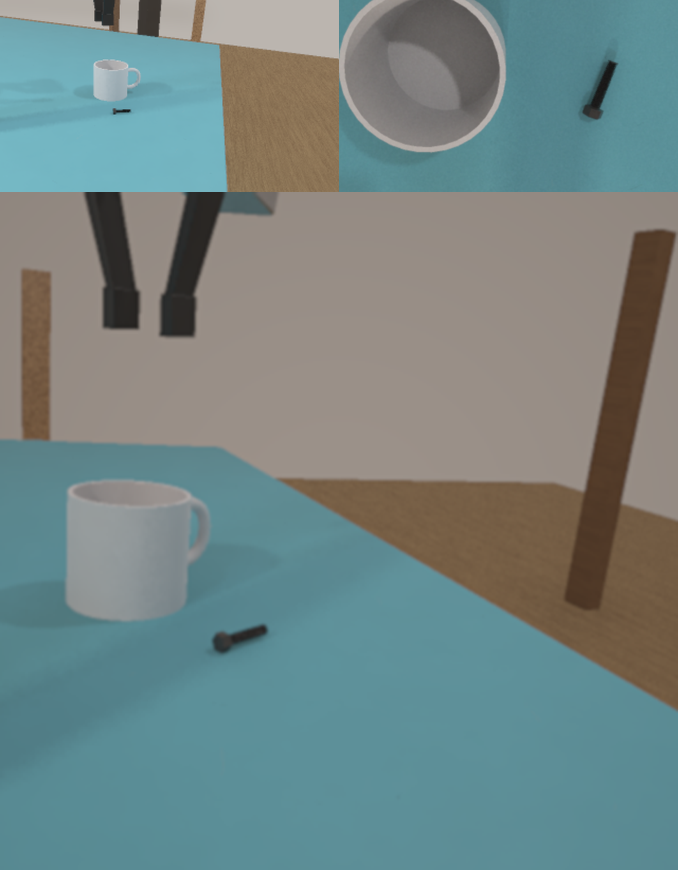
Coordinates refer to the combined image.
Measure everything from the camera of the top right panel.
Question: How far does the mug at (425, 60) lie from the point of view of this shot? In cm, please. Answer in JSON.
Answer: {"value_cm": 28.4}

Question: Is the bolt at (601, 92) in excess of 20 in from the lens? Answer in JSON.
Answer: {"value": false}

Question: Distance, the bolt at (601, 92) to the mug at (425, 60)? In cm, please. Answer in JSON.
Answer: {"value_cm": 12.7}

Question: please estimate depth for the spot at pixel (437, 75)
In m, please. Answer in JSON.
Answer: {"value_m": 0.286}

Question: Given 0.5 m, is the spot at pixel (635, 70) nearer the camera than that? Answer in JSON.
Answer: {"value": true}

